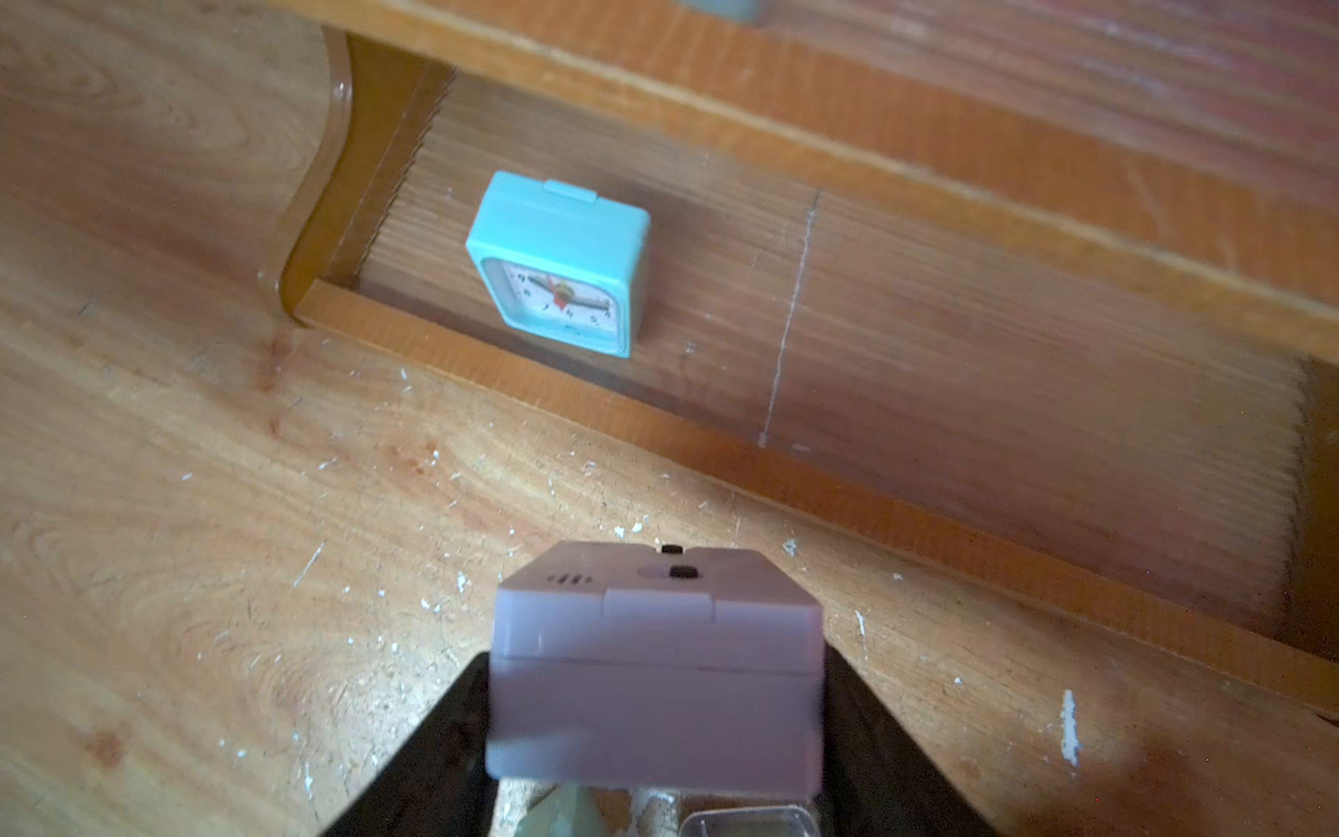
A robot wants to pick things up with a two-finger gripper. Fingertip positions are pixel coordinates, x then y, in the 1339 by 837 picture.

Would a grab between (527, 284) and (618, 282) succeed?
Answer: No

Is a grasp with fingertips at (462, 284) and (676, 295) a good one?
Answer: Yes

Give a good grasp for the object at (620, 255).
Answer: [[531, 365], [607, 183]]

